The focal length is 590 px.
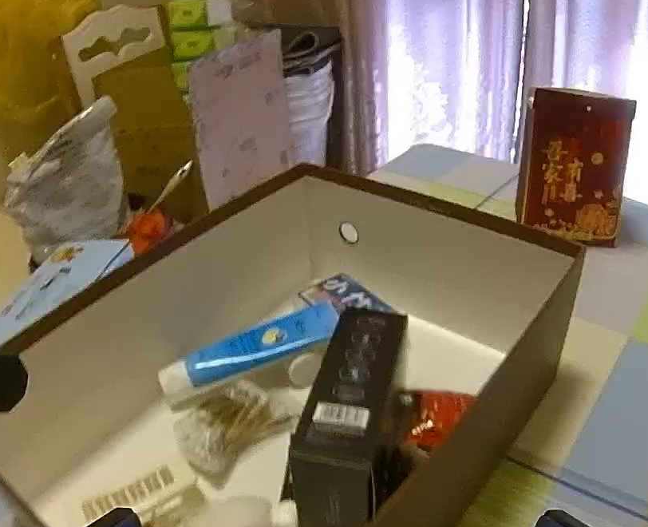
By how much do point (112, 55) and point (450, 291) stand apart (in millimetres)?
1201

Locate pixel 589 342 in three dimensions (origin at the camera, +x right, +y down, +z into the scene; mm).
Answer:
(206, 56, 430)

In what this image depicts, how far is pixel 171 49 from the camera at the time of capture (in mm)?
1381

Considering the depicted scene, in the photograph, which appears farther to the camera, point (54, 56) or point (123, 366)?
point (54, 56)

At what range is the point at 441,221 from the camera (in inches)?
16.45

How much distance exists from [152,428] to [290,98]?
1162mm

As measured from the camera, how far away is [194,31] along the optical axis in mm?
1349

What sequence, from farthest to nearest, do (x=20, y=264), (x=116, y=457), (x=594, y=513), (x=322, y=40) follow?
(x=322, y=40)
(x=20, y=264)
(x=116, y=457)
(x=594, y=513)

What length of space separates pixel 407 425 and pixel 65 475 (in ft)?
0.725

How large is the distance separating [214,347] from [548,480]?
0.239 meters

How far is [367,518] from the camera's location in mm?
283

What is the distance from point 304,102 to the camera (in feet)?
4.776

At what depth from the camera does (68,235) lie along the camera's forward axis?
1.065 metres

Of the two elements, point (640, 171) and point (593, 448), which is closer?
point (593, 448)

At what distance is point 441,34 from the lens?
1524mm

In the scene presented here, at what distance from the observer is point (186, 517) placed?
1.027 feet

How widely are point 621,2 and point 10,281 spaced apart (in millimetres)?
1486

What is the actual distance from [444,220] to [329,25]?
140.7 cm

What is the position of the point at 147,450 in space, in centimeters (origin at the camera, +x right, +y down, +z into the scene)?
(-11.5, 11.8, 36.1)

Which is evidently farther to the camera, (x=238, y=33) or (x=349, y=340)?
(x=238, y=33)

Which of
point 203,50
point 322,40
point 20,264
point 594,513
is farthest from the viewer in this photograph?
point 322,40

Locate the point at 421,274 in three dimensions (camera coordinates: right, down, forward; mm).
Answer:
(73, 7, 446)

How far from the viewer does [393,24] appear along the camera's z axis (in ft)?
5.104
